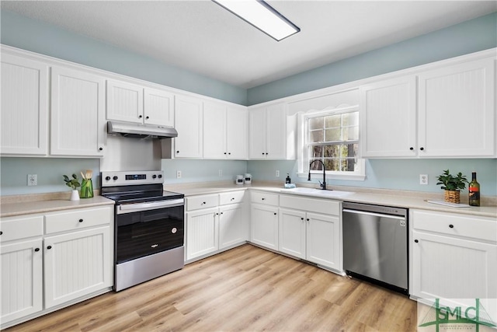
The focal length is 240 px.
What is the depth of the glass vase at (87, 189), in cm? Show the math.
Opposite edges: (86, 178), (86, 198)
Actual size ≈ 21.4 cm
Size in the image = 198 - 178 = 20 px
Distance = focal length · actual size / size in the image = 240 · 21.4 / 20 = 256.8 cm
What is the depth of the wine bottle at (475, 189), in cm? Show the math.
Opposite edges: (474, 171), (474, 206)
Actual size ≈ 31.7 cm
Size in the image = 206 - 171 = 35 px
Distance = focal length · actual size / size in the image = 240 · 31.7 / 35 = 217.4 cm
